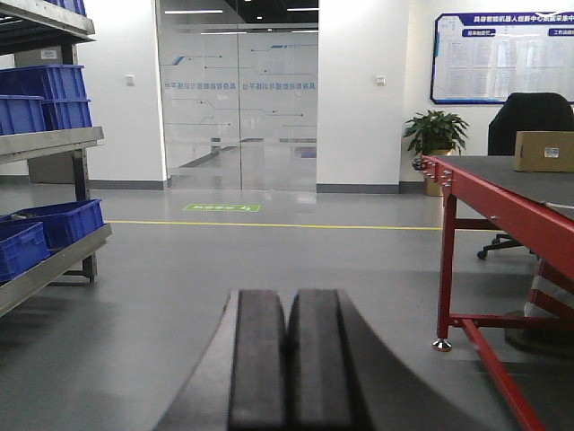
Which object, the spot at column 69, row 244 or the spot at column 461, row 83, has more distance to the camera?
the spot at column 461, row 83
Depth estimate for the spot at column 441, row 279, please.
approximately 1.82 metres
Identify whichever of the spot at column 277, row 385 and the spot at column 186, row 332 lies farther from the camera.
the spot at column 186, row 332
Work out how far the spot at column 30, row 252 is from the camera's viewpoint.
approximately 1.84 metres
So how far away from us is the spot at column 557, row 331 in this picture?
approximately 1.88 metres
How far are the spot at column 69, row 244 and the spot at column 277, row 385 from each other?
approximately 2.26 metres
